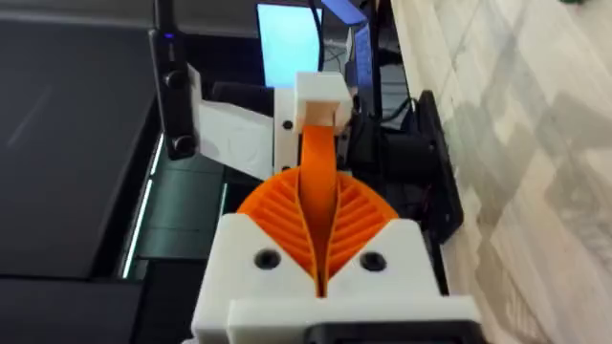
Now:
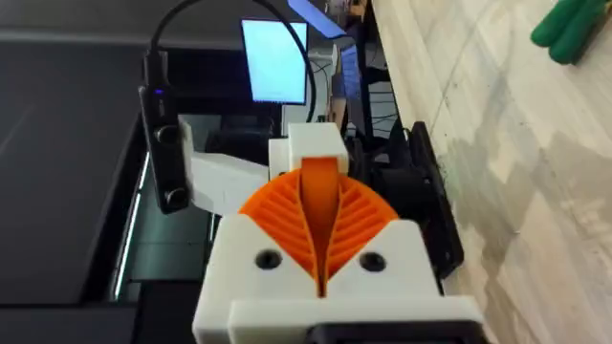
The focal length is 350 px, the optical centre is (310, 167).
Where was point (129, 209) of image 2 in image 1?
[140, 193]
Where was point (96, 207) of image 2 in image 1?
[108, 186]
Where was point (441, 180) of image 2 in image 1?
[445, 145]
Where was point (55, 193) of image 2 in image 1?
[69, 171]
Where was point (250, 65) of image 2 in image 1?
[263, 50]
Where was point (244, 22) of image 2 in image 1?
[260, 6]
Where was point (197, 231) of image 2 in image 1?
[205, 216]
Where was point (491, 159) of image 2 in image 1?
[496, 120]
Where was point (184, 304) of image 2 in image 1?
[189, 282]
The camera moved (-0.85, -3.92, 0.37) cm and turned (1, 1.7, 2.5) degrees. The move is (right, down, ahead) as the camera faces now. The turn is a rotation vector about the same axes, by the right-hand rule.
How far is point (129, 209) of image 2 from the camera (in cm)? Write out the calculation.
Match in image 1: (140, 193)
Lens distortion: small
Without the rotation = (140, 193) rotated by (-1, -1.7, -2.5) degrees = (128, 207)
Disparity in y = 207 - 209 = -2 px, too small to triangulate
Estimated depth: about 287.8 cm
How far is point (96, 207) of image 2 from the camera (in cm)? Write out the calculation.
Match in image 1: (108, 186)
Lens distortion: small
Without the rotation = (108, 186) rotated by (-1, -1.7, -2.5) degrees = (95, 202)
Disparity in y = 202 - 207 = -5 px, too small to triangulate
Estimated depth: about 254.9 cm
